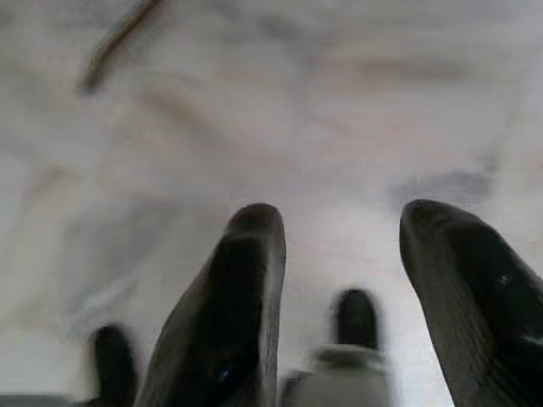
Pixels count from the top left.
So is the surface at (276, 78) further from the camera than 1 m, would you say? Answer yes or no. No
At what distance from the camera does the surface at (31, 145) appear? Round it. 80 cm
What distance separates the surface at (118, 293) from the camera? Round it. 69 cm
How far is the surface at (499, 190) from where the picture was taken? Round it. 63 cm
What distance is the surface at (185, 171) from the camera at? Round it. 74 cm
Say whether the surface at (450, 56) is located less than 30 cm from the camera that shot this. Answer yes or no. No
